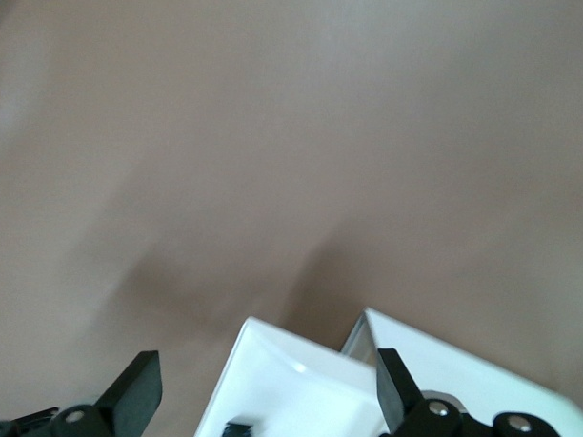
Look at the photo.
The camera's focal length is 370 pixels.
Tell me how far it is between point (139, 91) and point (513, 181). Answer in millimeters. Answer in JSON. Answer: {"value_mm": 534}
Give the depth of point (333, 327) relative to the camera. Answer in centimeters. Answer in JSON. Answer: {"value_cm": 57.2}
